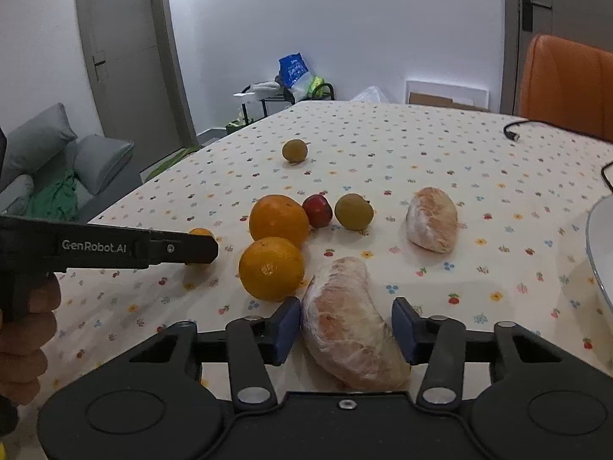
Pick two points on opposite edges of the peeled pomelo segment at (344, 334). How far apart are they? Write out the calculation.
True size ≈ 3.2 cm
Opposite edges: (308, 351), (382, 318)
Apparent size = √((382 − 308)² + (351 − 318)²) = 81 px
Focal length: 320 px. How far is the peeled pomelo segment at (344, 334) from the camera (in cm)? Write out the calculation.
Depth = focal length × true size / apparent size = 320 × 3.2 / 81 = 12.6 cm
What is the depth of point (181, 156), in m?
2.408
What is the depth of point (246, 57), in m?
1.981
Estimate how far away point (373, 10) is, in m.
1.437
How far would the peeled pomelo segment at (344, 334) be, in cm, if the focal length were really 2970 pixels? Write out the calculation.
Depth = focal length × true size / apparent size = 2970 × 3.2 / 81 = 117.3 cm
